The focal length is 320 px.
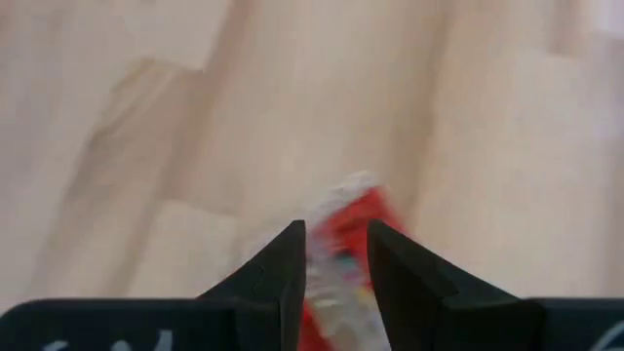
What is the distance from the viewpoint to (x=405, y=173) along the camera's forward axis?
0.595ft

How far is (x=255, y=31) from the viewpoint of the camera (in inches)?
7.64

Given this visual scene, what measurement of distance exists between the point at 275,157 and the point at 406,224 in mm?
82

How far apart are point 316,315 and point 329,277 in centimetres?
1.9

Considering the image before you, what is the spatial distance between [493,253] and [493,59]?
0.122 metres

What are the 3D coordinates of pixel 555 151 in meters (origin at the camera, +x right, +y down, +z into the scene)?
(0.150, -0.016, 0.191)

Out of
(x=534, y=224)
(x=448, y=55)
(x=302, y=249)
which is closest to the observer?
(x=302, y=249)

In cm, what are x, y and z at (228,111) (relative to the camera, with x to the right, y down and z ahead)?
(-4.7, -3.9, 18.3)

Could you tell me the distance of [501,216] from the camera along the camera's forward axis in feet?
0.589

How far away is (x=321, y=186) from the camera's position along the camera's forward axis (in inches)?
6.94

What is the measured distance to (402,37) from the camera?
201 mm

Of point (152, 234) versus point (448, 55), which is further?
point (448, 55)

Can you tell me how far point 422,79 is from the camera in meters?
0.196

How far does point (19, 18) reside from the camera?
188 mm

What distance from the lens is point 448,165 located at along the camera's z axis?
184 millimetres

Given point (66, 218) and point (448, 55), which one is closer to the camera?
point (66, 218)

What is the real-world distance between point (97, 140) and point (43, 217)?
4.8cm

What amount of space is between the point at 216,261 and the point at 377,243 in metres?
0.103

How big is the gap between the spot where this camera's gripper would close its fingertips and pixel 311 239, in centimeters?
5.8

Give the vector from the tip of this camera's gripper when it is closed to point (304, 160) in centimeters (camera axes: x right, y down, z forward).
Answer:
(-1.3, -2.9, 7.0)

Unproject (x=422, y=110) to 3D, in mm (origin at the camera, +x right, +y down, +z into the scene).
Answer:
(69, -41, 191)

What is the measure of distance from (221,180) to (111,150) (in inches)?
2.50

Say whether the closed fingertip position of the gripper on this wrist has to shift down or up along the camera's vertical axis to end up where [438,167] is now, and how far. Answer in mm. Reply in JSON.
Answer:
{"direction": "up", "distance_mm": 25}

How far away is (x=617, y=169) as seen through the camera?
0.191 m

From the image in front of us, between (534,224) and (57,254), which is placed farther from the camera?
(534,224)

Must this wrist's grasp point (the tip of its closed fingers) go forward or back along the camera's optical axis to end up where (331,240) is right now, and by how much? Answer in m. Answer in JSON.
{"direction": "forward", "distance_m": 0.056}

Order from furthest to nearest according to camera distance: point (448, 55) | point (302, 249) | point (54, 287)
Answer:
point (448, 55) → point (54, 287) → point (302, 249)
